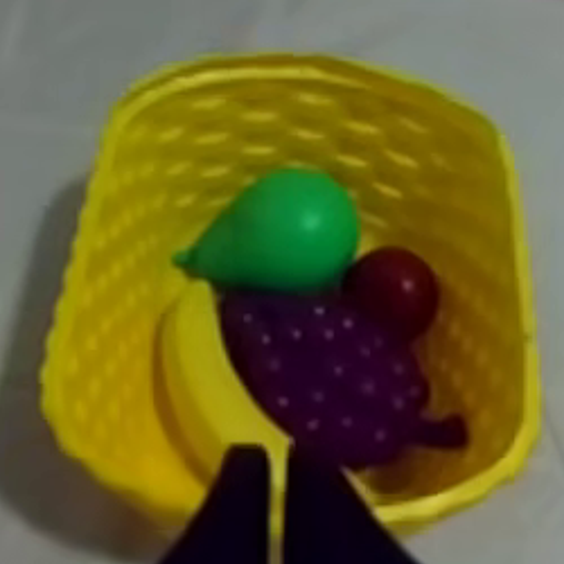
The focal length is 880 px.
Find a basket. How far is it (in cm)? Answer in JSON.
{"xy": [233, 116], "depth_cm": 44.2}
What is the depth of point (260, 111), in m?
0.444
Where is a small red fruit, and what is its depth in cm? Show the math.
Location: (391, 289)
Opposite edges: (358, 260), (434, 317)
Apparent size = √((434 - 358)² + (317 - 260)²) = 95 px
True size ≈ 4.7 cm
Distance from the camera = focal length · true size / apparent size = 880 · 4.7 / 95 = 43.5 cm
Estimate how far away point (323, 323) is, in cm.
40.8
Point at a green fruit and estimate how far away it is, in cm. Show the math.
Location: (276, 244)
Opposite edges: (239, 285), (340, 188)
Apparent size = √((340 - 239)² + (285 - 188)²) = 140 px
True size ≈ 7.1 cm
Distance from the camera = focal length · true size / apparent size = 880 · 7.1 / 140 = 44.6 cm
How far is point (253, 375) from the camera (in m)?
0.404
